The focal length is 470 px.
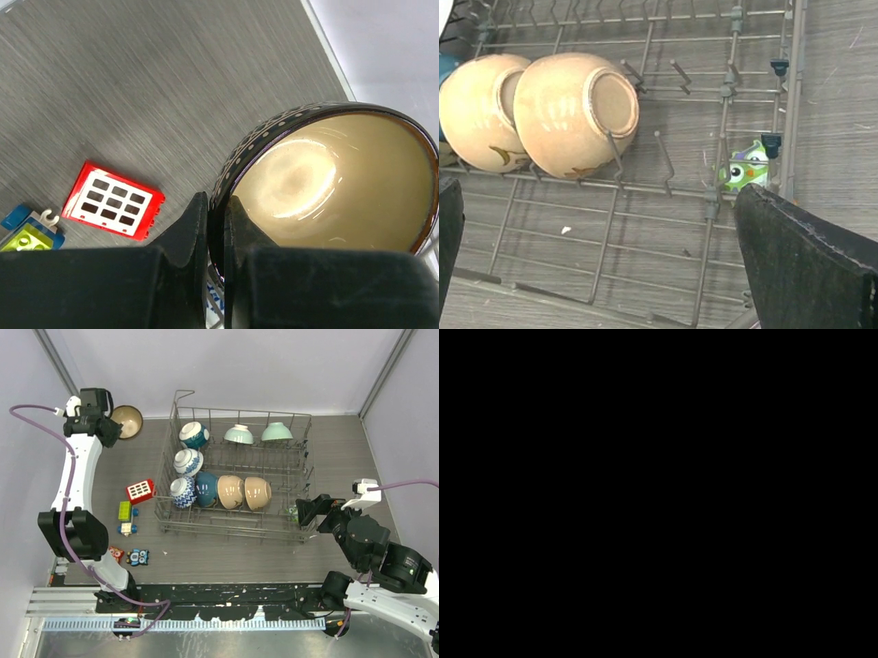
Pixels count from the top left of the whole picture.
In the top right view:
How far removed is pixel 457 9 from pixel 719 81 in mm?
386

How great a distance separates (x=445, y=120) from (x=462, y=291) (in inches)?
7.14

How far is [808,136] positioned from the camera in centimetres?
43.4

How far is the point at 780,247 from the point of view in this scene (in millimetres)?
118

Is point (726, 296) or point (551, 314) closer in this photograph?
point (726, 296)

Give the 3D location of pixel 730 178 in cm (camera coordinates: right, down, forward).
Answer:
(6.2, 1.2, 41.9)

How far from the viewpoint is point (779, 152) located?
332 mm

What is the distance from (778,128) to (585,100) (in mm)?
192

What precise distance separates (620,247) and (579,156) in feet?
0.344

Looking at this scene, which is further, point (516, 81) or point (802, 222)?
point (516, 81)

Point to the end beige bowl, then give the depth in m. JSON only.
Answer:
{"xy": [576, 112], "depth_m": 0.358}

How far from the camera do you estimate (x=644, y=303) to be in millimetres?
414

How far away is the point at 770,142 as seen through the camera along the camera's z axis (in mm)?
317

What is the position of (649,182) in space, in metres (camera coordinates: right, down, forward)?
(-0.009, 0.017, 0.455)

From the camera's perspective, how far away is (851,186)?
408 mm

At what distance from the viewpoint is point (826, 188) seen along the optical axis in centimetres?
41.3

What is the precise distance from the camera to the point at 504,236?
473 mm

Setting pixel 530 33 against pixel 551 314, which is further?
pixel 530 33
